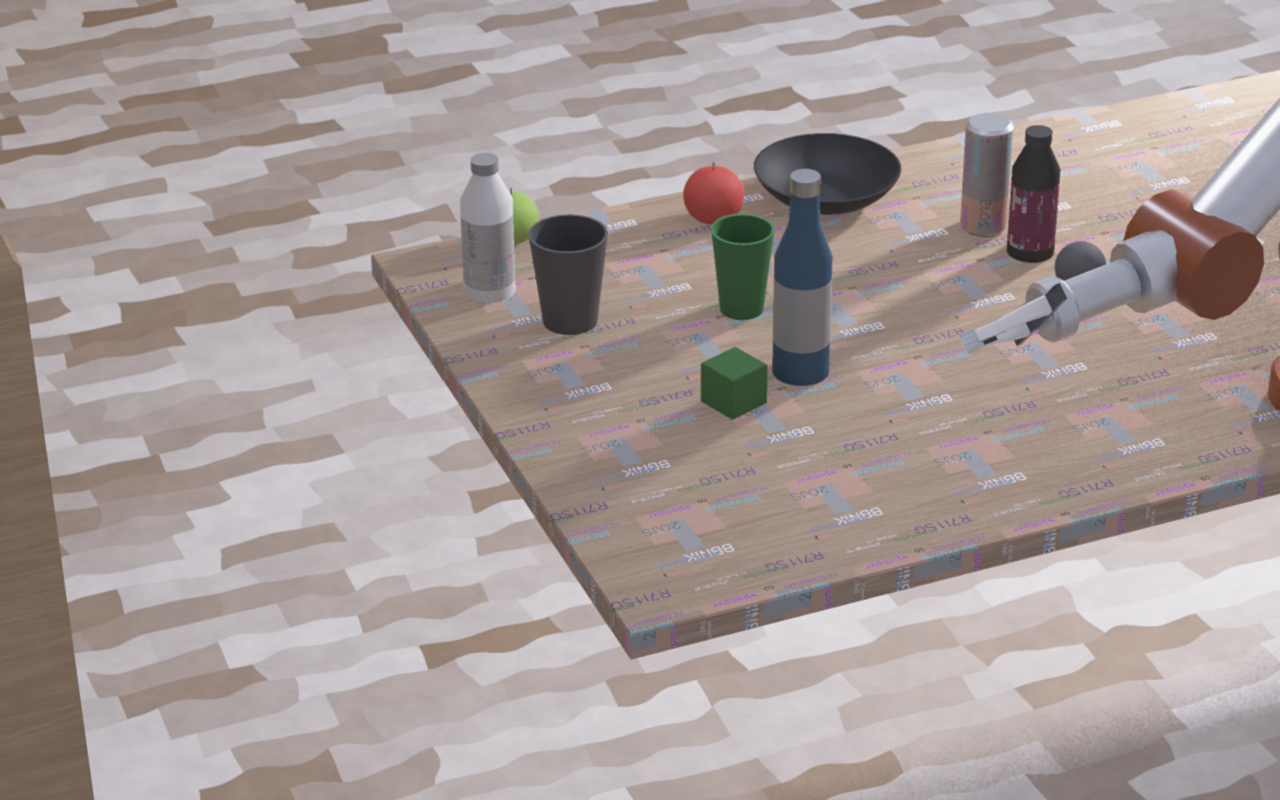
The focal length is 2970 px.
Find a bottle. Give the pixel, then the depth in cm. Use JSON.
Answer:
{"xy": [487, 233], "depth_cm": 319.0}

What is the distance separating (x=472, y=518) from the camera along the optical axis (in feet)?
14.616

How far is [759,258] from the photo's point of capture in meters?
3.157

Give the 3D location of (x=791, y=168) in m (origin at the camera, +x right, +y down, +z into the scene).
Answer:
(0.177, -0.270, 3.467)

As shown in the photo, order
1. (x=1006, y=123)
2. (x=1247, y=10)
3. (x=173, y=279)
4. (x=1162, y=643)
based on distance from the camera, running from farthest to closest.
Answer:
(x=1247, y=10), (x=173, y=279), (x=1162, y=643), (x=1006, y=123)

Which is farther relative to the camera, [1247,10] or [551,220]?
[1247,10]

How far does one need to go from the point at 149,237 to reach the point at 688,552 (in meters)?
2.561

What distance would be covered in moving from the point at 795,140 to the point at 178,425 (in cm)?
154.7

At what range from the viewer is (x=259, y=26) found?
233.07 inches

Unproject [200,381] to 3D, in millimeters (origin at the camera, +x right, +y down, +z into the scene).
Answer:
(-709, -30, 4789)

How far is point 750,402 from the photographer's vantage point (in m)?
3.040

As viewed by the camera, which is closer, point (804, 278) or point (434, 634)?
point (804, 278)

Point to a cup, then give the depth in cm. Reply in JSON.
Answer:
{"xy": [742, 263], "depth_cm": 315.5}

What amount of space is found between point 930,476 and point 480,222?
1.911ft

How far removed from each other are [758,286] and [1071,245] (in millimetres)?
348

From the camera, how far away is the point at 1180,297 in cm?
277.6

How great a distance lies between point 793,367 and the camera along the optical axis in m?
3.077

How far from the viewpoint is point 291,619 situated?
4.244 m

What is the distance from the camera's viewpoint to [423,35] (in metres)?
5.879
